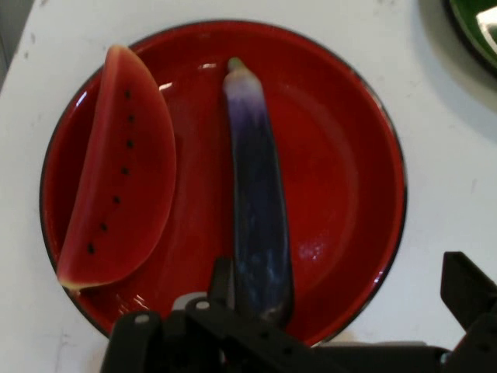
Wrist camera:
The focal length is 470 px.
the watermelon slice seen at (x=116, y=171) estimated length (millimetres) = 140
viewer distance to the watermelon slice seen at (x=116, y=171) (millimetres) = 286
